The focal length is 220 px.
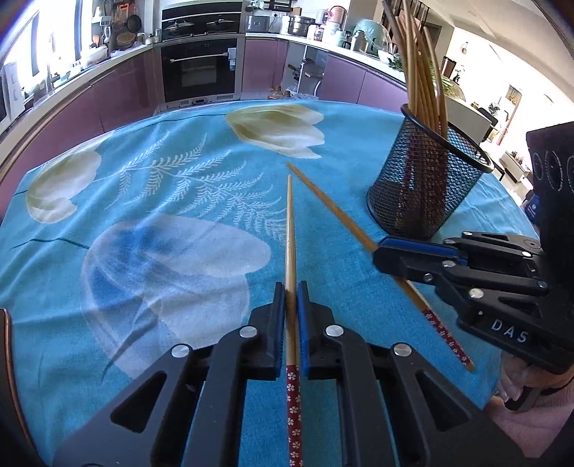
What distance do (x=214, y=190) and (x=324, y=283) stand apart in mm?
117

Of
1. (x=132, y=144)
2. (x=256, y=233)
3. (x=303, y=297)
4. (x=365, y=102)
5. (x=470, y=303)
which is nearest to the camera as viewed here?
(x=470, y=303)

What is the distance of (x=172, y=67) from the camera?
143.8 centimetres

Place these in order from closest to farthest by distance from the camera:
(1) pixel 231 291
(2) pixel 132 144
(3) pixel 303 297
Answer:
(3) pixel 303 297, (1) pixel 231 291, (2) pixel 132 144

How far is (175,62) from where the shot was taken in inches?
55.56

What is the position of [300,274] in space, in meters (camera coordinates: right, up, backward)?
(0.007, -0.028, -0.144)

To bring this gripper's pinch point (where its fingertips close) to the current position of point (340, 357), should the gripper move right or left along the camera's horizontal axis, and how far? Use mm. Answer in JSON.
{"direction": "right", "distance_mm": 18}

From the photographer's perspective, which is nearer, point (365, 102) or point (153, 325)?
point (153, 325)

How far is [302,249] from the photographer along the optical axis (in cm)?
15.7

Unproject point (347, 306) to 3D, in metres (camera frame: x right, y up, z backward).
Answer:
(0.038, -0.048, -0.134)

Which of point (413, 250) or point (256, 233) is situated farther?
point (256, 233)

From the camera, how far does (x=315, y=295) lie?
0.136 m

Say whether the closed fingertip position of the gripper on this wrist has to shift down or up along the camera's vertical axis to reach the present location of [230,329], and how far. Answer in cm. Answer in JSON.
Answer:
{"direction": "down", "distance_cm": 2.1}

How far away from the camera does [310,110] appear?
0.932 feet

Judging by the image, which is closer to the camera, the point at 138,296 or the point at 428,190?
the point at 138,296

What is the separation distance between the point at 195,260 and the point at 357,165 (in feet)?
0.630

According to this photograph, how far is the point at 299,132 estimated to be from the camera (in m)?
0.255

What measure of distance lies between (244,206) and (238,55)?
2.241 meters

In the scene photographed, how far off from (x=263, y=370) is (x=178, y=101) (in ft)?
8.088

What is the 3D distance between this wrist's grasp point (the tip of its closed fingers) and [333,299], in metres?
0.030

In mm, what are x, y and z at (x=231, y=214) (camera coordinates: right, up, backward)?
(-44, 14, -166)

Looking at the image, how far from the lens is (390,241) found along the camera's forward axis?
128mm

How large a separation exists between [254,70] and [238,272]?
92.85 inches

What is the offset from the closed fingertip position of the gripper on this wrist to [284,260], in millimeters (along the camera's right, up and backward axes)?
(-3, 15, -18)

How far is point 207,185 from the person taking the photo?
0.591 feet

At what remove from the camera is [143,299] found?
0.372 ft

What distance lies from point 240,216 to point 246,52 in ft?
7.428
